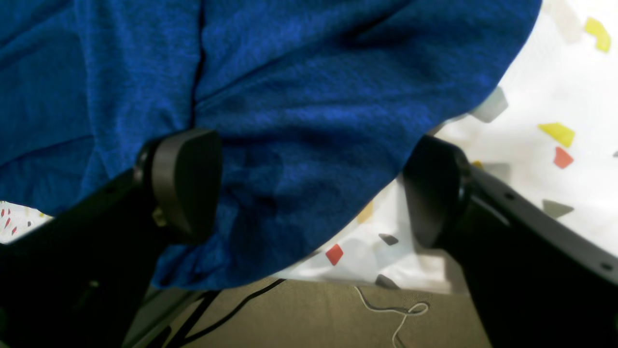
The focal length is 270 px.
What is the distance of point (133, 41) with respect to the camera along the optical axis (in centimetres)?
10.6

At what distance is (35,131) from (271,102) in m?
0.14

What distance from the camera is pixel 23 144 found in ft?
0.47

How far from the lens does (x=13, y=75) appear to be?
0.452 feet

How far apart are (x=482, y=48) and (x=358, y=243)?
87 mm

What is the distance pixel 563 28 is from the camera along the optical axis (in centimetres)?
8.2

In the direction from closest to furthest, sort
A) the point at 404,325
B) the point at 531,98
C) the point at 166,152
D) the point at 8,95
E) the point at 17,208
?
the point at 166,152 < the point at 531,98 < the point at 8,95 < the point at 17,208 < the point at 404,325

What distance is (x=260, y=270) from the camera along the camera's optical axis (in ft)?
0.34

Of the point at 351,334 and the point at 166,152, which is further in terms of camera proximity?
the point at 351,334

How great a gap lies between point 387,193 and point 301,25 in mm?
76

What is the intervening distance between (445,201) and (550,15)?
71 millimetres

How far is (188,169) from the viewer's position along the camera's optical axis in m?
0.07

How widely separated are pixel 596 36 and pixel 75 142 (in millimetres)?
219

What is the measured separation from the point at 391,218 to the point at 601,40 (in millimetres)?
89

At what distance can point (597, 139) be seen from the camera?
86 millimetres

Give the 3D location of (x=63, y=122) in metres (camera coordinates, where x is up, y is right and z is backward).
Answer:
(0.027, -0.126, -0.134)

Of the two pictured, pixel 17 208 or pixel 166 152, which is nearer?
pixel 166 152

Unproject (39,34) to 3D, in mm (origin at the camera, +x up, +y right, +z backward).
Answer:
(67, -129, -124)

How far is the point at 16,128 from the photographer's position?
0.14 m

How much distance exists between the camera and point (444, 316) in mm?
880

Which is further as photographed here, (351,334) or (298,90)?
(351,334)

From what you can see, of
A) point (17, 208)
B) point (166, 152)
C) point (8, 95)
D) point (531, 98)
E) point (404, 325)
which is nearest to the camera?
point (166, 152)

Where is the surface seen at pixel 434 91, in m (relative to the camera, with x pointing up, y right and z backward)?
(0.025, 0.037, -0.079)
